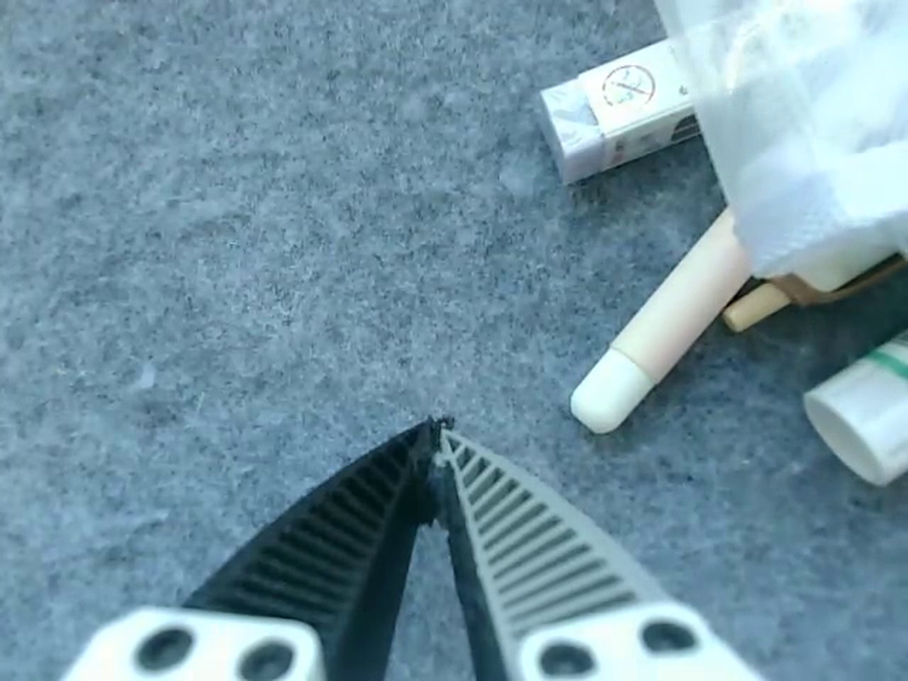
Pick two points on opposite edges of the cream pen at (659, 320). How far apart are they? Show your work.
Physical size ≈ 1.2 cm
Opposite edges: (643, 306), (690, 347)
Apparent size = √((690 − 643)² + (347 − 306)²) = 62 px
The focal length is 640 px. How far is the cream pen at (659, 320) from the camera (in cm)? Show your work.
Depth = focal length × physical size / apparent size = 640 × 1.2 / 62 = 12.4 cm
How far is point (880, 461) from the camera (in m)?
0.111
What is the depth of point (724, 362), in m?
0.133
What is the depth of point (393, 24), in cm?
15.7
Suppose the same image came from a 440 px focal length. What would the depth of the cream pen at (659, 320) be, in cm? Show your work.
Depth = focal length × physical size / apparent size = 440 × 1.2 / 62 = 8.5 cm
